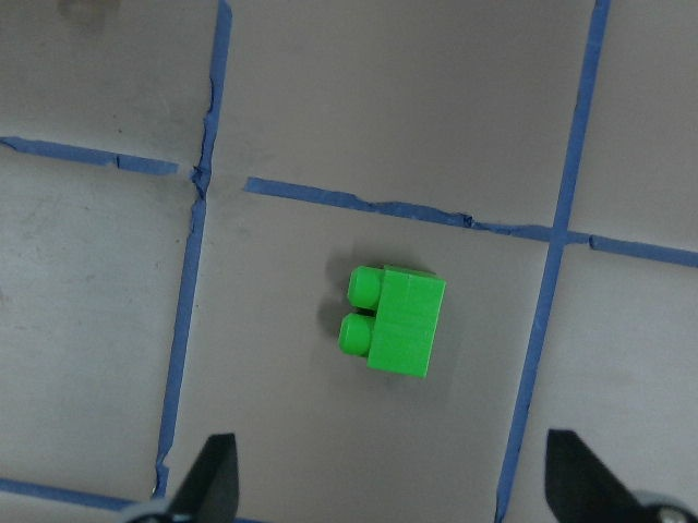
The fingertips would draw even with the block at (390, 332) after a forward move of 6.0 inches.
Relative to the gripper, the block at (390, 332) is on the right.
